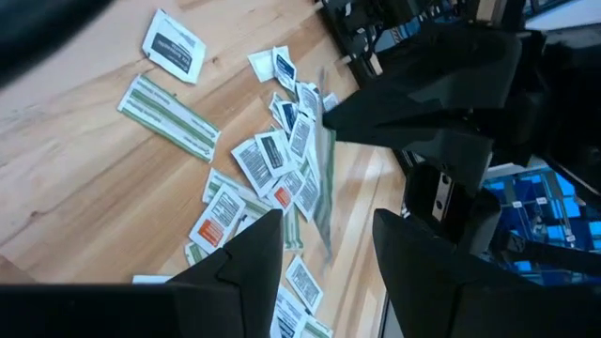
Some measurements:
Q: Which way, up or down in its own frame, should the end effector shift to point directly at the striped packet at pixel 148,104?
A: up
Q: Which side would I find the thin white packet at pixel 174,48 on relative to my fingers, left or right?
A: left
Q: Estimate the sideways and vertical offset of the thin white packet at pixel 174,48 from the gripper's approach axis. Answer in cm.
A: 12.8 centimeters left, 6.7 centimeters up
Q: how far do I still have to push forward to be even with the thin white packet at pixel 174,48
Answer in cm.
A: 20.0 centimeters
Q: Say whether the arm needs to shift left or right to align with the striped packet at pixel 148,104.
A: left
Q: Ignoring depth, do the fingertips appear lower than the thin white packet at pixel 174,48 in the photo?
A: yes
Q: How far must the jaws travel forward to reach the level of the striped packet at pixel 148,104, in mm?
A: 151 millimeters
